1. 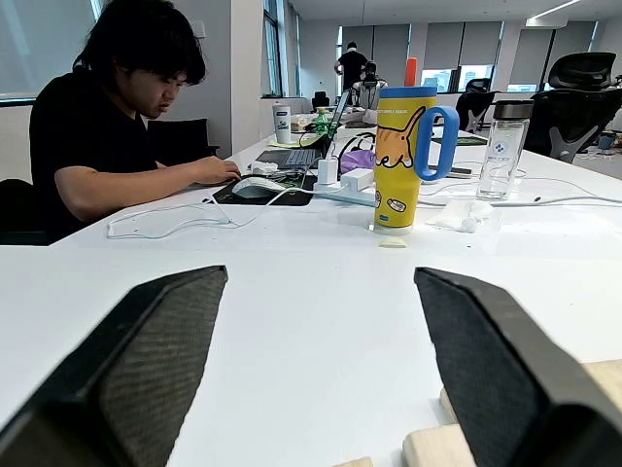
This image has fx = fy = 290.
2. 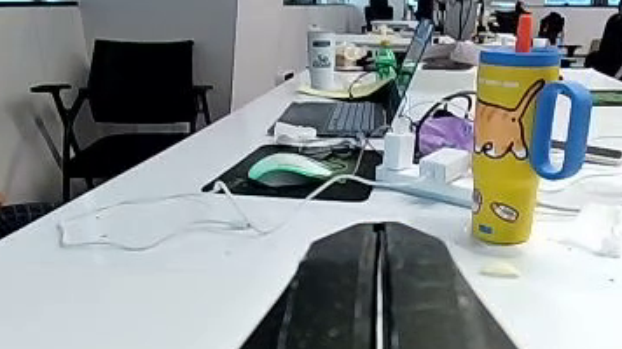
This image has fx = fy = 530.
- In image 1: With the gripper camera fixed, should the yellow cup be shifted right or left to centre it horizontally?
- left
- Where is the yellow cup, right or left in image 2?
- right
